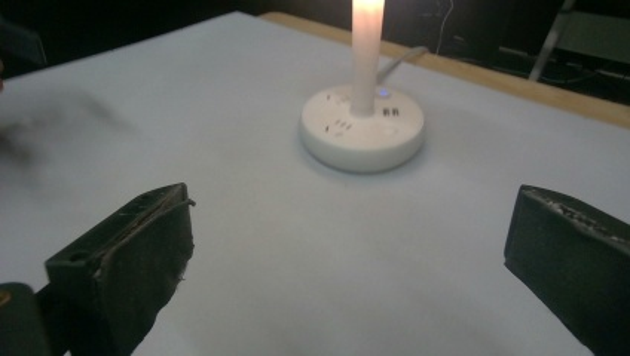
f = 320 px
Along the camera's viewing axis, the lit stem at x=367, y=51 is 25.7 cm out.
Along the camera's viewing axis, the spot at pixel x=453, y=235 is 23.7 cm out.
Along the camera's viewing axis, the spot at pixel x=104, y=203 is 26.9 cm out.
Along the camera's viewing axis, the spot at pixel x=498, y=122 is 34.0 cm out.
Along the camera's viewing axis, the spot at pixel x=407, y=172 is 28.8 cm out.
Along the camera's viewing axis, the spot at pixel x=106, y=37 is 53.7 cm out.
